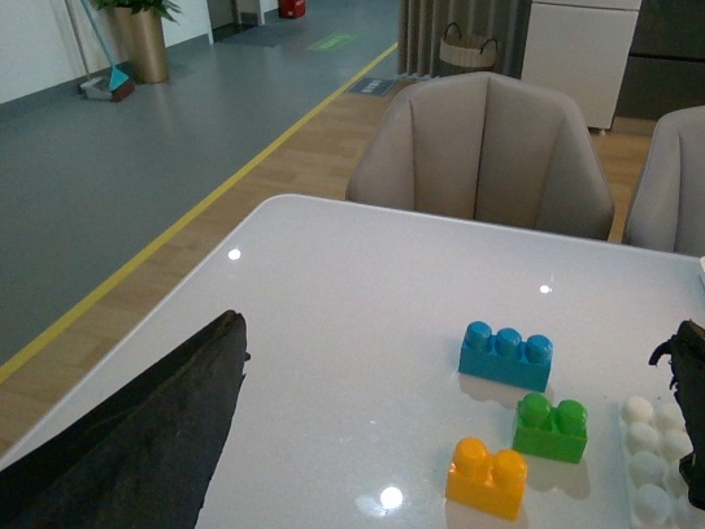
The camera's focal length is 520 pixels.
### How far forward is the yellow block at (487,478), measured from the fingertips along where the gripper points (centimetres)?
18.3 cm

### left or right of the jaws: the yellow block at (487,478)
Right

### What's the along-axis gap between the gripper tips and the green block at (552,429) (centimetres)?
23.4 cm

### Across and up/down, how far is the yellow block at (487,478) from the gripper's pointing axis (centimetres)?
5.7 cm right, 32.1 cm down

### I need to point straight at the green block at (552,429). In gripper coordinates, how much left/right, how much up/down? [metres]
0.123 m right, 0.324 m down

